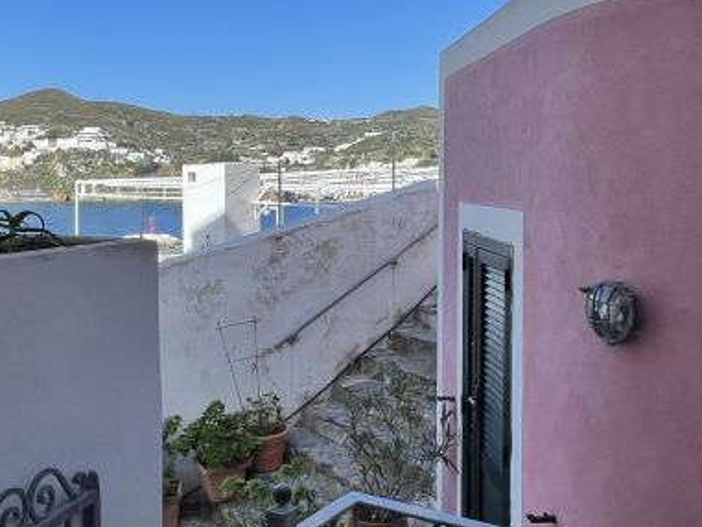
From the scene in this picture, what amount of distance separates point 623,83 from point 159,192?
16.1 ft

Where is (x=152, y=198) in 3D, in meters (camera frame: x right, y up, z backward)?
(-1.73, 0.57, -5.98)

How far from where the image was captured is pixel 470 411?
3.90 metres

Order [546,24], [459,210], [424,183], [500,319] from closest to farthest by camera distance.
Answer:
[546,24], [500,319], [459,210], [424,183]

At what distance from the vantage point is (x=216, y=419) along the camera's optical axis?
543cm

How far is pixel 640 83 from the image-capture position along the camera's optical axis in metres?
2.13

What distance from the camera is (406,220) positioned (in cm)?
733

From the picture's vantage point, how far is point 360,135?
31.6 feet

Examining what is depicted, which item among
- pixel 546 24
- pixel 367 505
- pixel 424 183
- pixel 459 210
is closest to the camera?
pixel 367 505

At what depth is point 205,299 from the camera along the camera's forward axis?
5.82 m

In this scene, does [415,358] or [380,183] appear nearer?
[415,358]

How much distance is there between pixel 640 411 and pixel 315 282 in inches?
179

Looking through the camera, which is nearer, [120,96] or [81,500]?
[81,500]

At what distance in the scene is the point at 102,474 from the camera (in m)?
2.23

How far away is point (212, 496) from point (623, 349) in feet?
12.6

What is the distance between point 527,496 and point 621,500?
0.67 m

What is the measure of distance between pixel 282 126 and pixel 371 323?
12.2 feet

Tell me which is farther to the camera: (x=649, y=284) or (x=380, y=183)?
(x=380, y=183)

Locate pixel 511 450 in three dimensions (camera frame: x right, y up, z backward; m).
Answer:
(0.72, -0.84, -3.22)

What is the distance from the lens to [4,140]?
11.6 ft

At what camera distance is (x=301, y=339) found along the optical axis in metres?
6.40

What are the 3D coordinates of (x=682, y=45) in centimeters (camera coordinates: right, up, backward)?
(97, 64, -201)

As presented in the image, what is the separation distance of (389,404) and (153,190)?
2.84 metres
